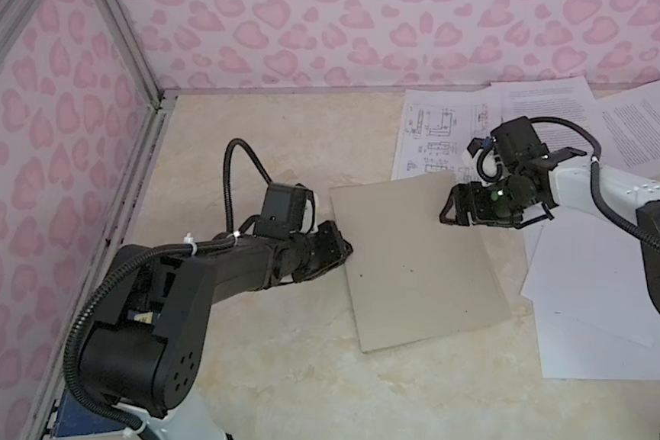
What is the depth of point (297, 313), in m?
0.922
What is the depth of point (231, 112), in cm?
120.3
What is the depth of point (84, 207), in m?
1.028
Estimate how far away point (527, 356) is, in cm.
87.1
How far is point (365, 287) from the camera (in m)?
0.939
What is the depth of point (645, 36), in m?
1.168
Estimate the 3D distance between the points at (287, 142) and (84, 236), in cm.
40.2
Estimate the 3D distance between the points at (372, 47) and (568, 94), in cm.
42.8
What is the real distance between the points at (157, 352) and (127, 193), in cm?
72.5
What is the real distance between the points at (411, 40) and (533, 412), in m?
0.713
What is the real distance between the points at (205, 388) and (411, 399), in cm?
30.5
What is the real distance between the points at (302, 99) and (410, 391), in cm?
63.9
